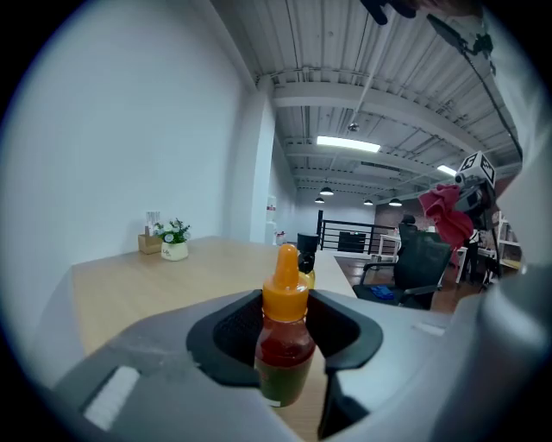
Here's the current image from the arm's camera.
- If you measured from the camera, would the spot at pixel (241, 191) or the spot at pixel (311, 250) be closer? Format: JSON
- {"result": "spot at pixel (311, 250)"}
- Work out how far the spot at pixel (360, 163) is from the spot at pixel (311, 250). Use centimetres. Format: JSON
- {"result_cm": 404.0}
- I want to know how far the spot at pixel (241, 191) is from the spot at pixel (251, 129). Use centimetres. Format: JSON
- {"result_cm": 72.8}
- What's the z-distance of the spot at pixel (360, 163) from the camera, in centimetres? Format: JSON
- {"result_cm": 310.3}
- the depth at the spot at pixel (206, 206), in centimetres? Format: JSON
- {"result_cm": 100.1}
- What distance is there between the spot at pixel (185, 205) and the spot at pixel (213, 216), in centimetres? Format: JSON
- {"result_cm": 31.7}
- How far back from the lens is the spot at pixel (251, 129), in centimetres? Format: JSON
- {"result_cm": 127.9}
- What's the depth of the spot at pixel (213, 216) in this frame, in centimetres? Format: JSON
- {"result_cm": 109.5}
